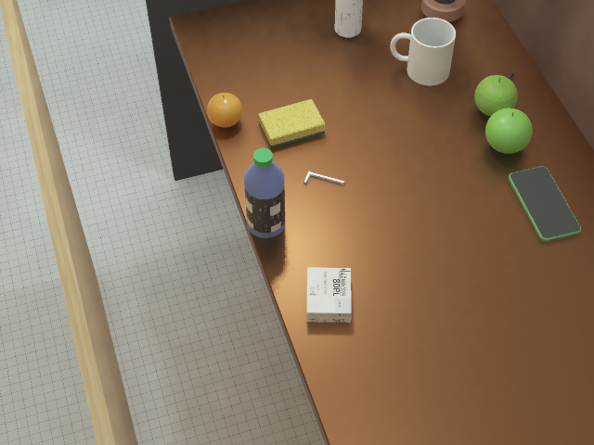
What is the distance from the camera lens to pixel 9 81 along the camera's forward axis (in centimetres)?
305.5

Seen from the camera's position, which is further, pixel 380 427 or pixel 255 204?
pixel 255 204

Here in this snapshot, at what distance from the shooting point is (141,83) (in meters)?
3.04

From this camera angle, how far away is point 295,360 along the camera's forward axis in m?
1.56

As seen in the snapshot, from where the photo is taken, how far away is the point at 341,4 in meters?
1.93

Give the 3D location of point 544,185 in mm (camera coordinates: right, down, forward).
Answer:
(433, -64, 1748)

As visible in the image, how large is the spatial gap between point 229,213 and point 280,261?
42.98 inches

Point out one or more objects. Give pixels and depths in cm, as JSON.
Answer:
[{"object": "box", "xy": [329, 295], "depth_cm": 158.7}, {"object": "bottle", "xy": [264, 196], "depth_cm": 160.1}]

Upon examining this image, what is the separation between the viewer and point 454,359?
1.55 meters

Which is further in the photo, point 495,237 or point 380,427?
point 495,237

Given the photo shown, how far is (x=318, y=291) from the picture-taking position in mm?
1592

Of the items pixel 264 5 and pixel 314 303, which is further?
pixel 264 5

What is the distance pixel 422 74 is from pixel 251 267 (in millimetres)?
911

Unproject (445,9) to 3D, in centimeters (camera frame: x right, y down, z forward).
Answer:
(29.7, -42.5, 199.2)

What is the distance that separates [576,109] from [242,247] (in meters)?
1.00

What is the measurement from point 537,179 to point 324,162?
1.238 ft

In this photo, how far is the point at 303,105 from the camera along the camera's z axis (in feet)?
6.05

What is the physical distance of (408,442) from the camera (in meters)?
1.46
